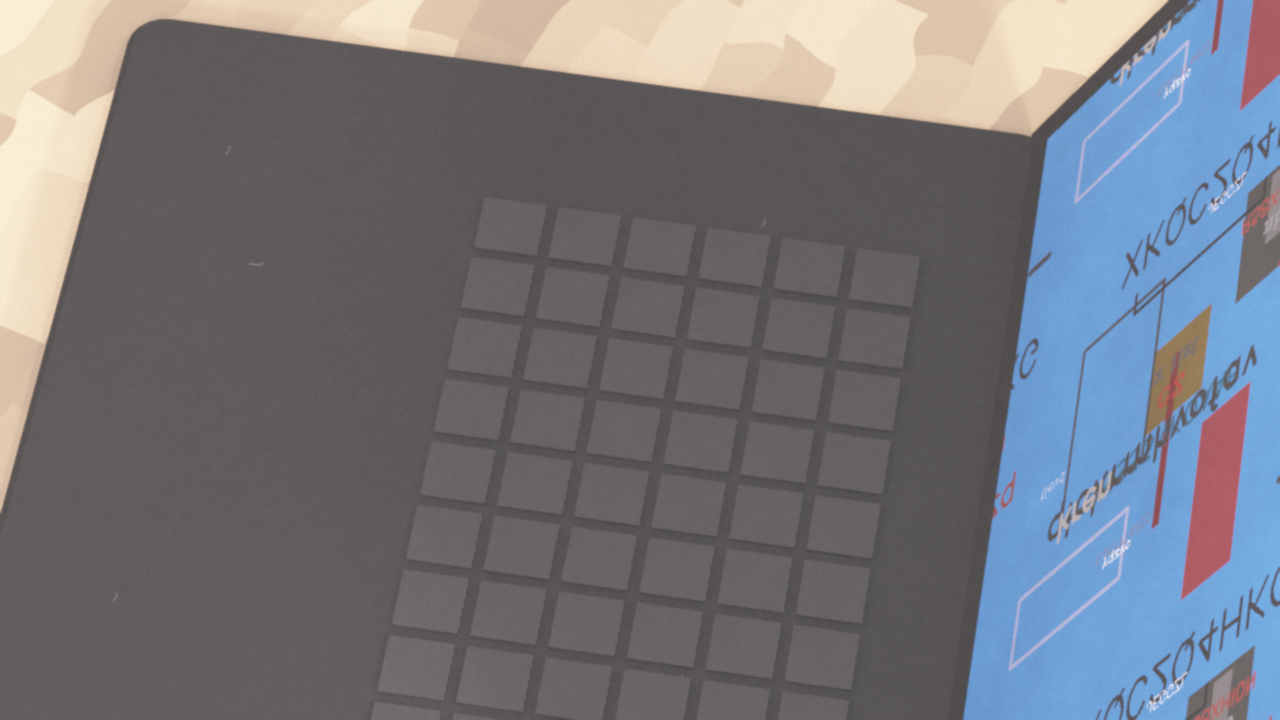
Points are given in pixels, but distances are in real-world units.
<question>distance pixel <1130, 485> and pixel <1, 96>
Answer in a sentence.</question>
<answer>A straight line from pixel <1130, 485> to pixel <1, 96> would be 1.1 ft long.</answer>
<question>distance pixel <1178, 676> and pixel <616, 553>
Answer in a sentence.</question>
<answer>A straight line from pixel <1178, 676> to pixel <616, 553> would be 0.6 ft long.</answer>
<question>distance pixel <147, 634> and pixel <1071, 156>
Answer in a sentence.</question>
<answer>A straight line from pixel <147, 634> to pixel <1071, 156> would be 0.9 ft long.</answer>
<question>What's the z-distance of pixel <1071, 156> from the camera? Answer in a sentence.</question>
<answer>Along the camera's viewing axis, pixel <1071, 156> is 4.6 ft out.</answer>
